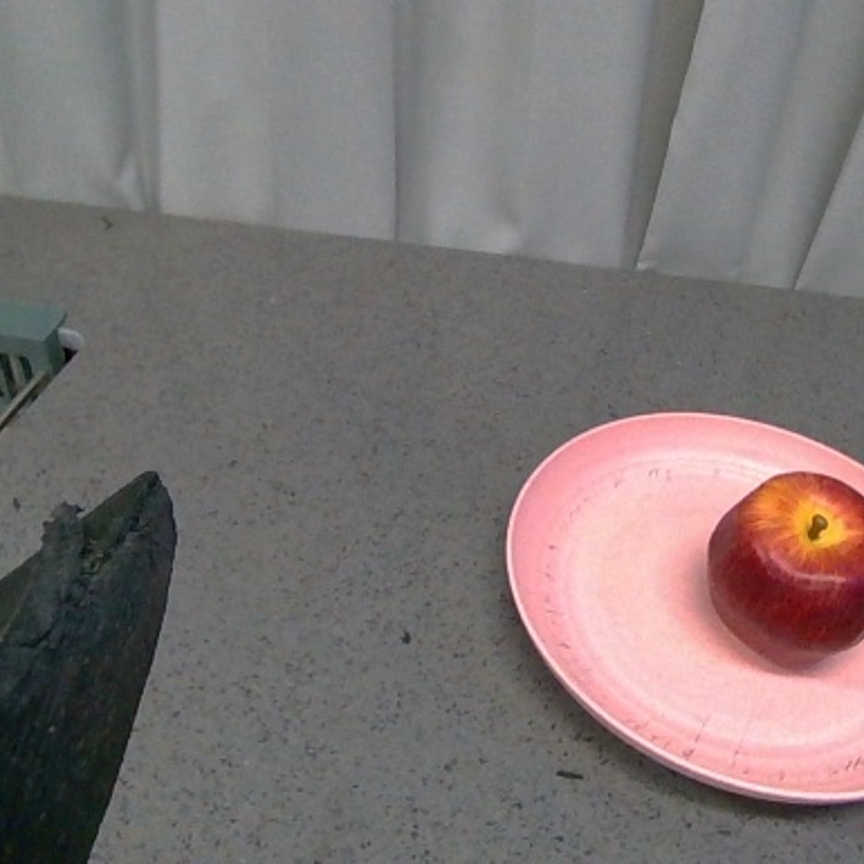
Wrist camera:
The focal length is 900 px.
Question: Does going left move the gripper away from the plate at x=613, y=517?
Answer: yes

Question: Left or right: which way does the plate at x=613, y=517 travel to reach the apple in this shot?
Answer: right

Question: Which vertical image direction should the gripper follow to keep its distance from the plate at x=613, y=517?
Answer: up

